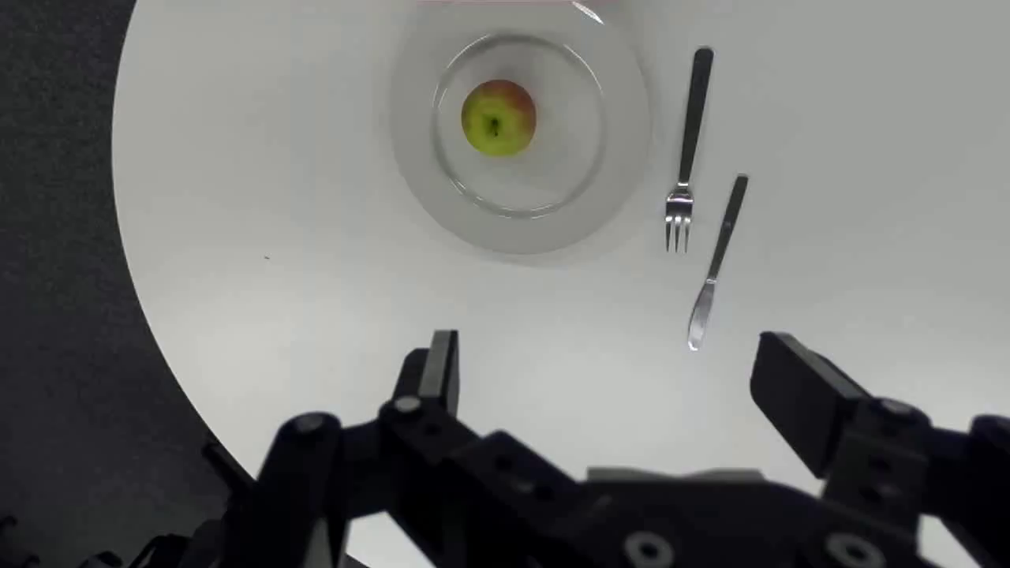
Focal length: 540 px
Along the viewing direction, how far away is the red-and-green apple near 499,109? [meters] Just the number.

0.467

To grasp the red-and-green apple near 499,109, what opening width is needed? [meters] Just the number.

0.066

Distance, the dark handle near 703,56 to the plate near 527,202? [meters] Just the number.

0.210

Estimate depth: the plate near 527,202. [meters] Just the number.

0.569

